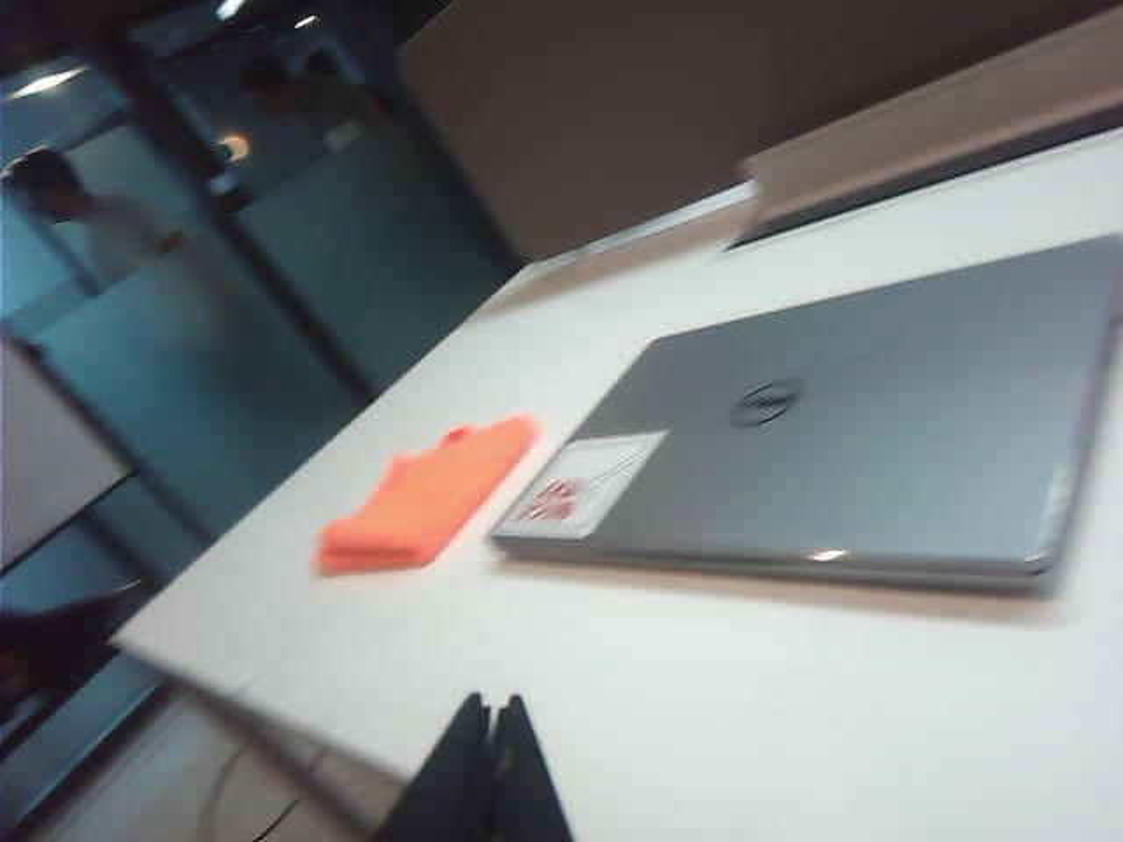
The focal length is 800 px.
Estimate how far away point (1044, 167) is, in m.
0.552
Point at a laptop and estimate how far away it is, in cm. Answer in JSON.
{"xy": [890, 434], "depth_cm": 36.2}
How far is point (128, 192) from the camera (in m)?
2.857
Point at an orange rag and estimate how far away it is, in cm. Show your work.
Position in the image: (430, 492)
Opposite edges: (352, 570), (496, 423)
Apparent size = √((496 - 352)² + (570 - 423)²) = 206 px
True size ≈ 16.7 cm
Depth = focal length × true size / apparent size = 800 × 16.7 / 206 = 64.9 cm
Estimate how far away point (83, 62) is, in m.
2.801
